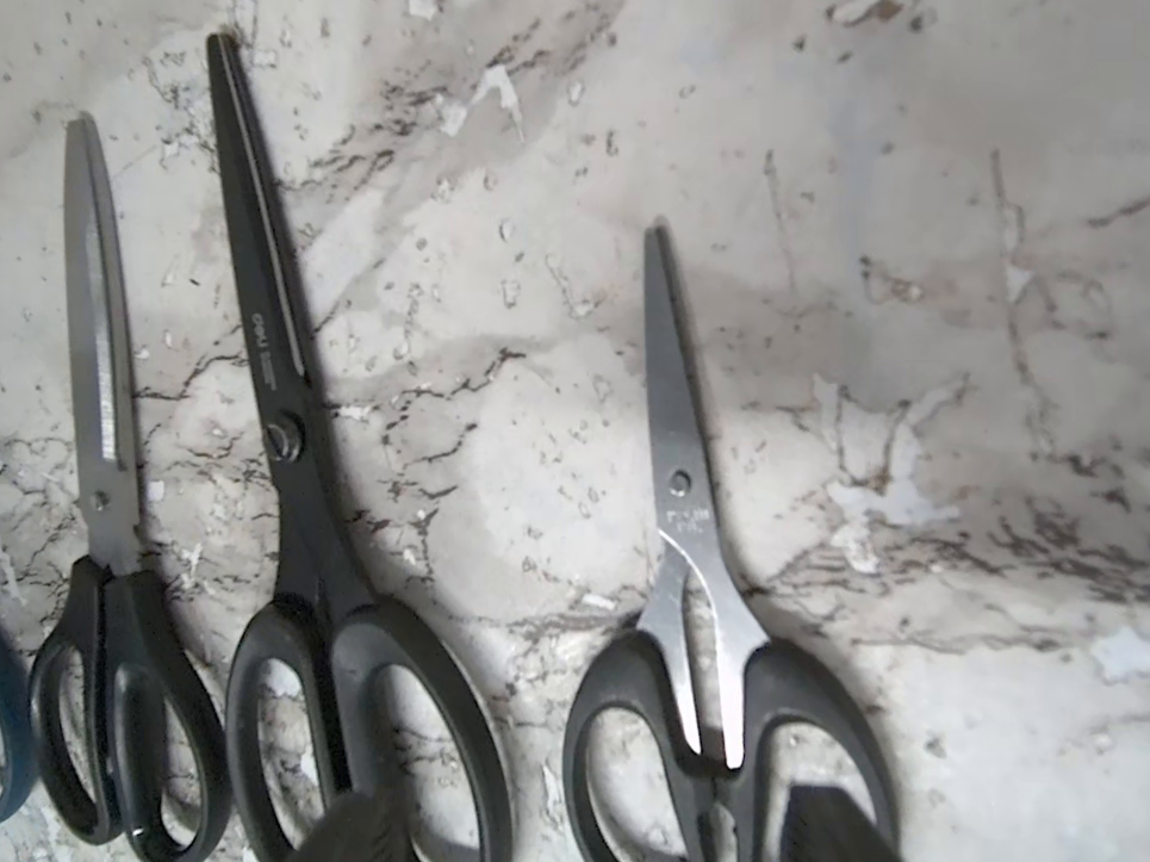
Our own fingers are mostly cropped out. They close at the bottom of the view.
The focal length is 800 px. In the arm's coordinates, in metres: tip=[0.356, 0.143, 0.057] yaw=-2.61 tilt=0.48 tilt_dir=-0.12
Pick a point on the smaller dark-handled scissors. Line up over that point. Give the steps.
Smaller dark-handled scissors: pixel (779, 688)
Where the gripper would land: (681, 649)
Error right in the picture: about 0.018 m
Error up in the picture: about -0.001 m
Picture right, in the arm's axes = (cos(yaw), sin(yaw)) = (cos(-2.61), sin(-2.61)) = (-0.862, -0.507)
Picture up, in the arm's axes = (-sin(yaw), cos(yaw)) = (0.507, -0.862)
Move = error right * picture right + error up * picture up = 0.018 * (-0.862, -0.507) + (-0.001) * (0.507, -0.862) = (-0.016, -0.008) m
Target = tip + move = (0.356, 0.143) + (-0.016, -0.008) = (0.340, 0.135) m
Length of the move = sqrt((-0.016)^2 + (-0.008)^2) = 0.018 m
Lined up before moving (within 0.02 m)? 0.018 < 0.02, so yes
